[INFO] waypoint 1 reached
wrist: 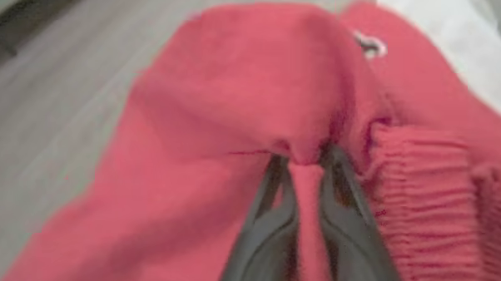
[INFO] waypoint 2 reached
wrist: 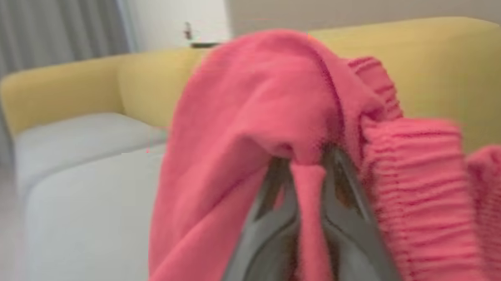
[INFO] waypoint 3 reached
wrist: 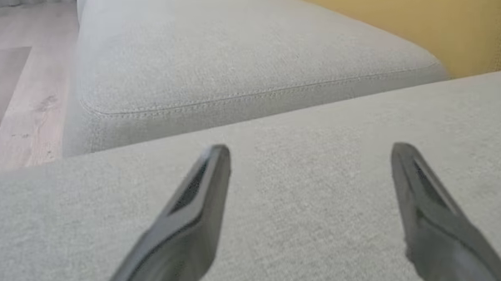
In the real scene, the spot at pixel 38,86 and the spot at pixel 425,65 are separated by 1.38 metres, point to point.
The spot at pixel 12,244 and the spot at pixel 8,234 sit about 0.01 metres from each other.
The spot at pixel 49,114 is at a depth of 1.32 metres.
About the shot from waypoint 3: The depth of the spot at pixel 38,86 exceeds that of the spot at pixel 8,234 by 1.31 metres.
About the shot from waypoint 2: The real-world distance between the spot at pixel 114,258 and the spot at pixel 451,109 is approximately 0.62 metres.
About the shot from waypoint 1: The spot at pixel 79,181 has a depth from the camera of 0.92 metres.
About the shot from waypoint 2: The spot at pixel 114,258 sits 0.74 metres from the camera.
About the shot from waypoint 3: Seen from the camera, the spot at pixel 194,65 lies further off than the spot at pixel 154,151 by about 0.24 metres.
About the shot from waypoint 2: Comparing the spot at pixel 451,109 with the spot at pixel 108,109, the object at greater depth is the spot at pixel 108,109.
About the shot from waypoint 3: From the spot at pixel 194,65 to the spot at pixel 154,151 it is 0.26 metres.
